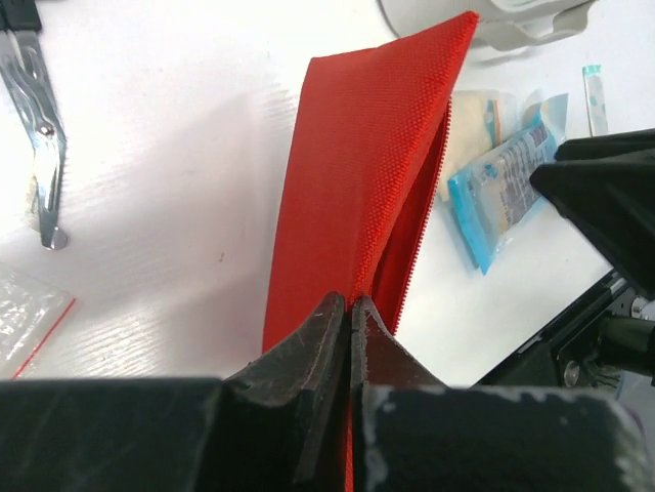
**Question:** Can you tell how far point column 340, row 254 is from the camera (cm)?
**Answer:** ~15.1 cm.

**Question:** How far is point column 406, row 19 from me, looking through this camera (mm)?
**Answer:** ~307 mm.

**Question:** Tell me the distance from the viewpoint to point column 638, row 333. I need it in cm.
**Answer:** ~44.6 cm.

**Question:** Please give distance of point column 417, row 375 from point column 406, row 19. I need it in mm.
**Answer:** ~294 mm.

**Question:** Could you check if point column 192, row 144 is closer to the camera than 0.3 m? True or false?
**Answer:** True.

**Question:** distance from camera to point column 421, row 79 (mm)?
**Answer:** ~133 mm.

